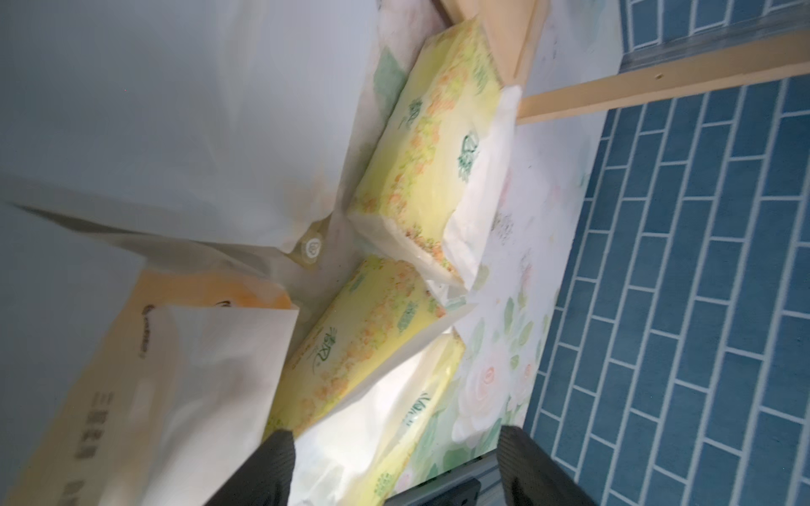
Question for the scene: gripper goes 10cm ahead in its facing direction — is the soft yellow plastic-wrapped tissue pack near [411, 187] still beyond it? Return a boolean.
False
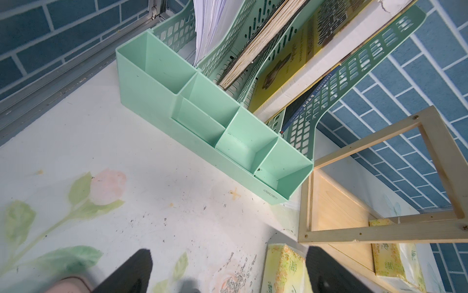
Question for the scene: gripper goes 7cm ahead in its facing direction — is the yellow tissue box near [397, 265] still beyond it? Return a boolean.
True
